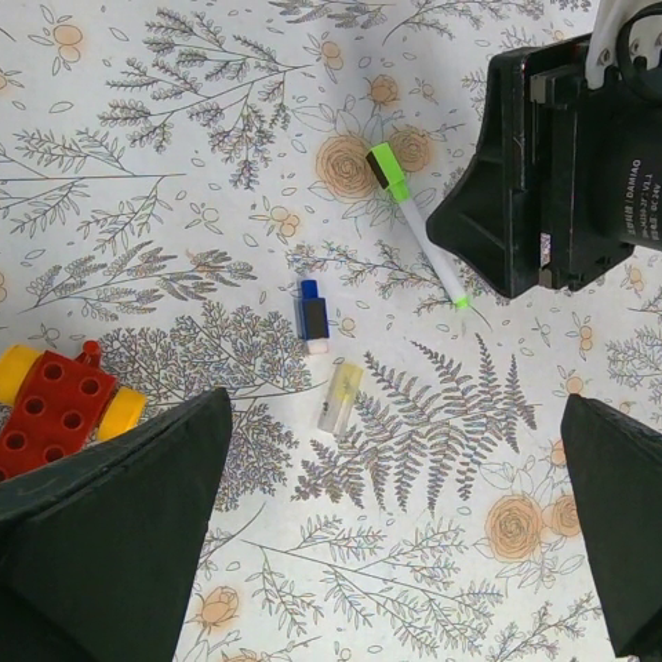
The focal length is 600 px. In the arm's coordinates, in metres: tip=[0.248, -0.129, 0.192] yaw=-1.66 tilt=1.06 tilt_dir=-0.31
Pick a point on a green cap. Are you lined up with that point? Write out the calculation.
Green cap: at (382, 162)
Spot straight below the gripper: (276, 418)
Error right in the image ≈ 0.052 m
Error up in the image ≈ 0.145 m
Image right, in the arm's axes = (cos(yaw), sin(yaw)) = (cos(-1.66), sin(-1.66)) = (-0.089, -0.996)
Image up, in the arm's axes = (-sin(yaw), cos(yaw)) = (0.996, -0.089)
Move = error right · image right + error up · image up = 0.052 · (-0.089, -0.996) + 0.145 · (0.996, -0.089) = (0.140, -0.065) m
Target = tip + move = (0.248, -0.129) + (0.140, -0.065) = (0.388, -0.194) m
Length of the move = √(0.140² + (-0.065)²) = 0.154 m
Lined up (within 0.02 m)? 0.154 ≥ 0.02, so no
